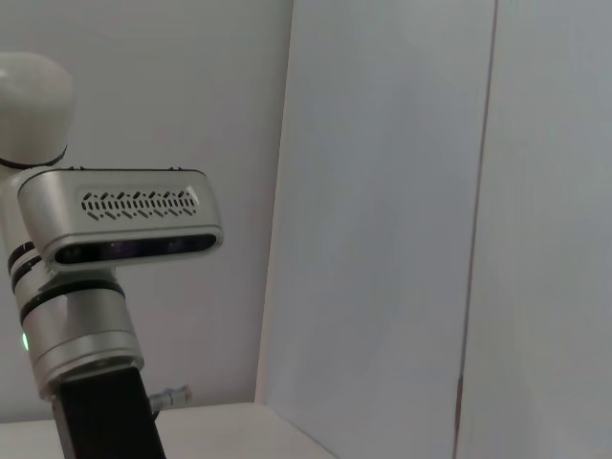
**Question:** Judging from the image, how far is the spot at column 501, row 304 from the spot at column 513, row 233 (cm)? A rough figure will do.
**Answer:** That's roughly 6 cm.

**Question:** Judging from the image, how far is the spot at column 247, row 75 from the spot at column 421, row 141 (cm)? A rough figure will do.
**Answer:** That's roughly 32 cm.

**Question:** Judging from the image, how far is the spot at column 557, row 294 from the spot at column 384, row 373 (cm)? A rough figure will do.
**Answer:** That's roughly 23 cm.

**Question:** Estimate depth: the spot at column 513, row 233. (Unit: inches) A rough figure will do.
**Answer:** Estimated at 19 in.

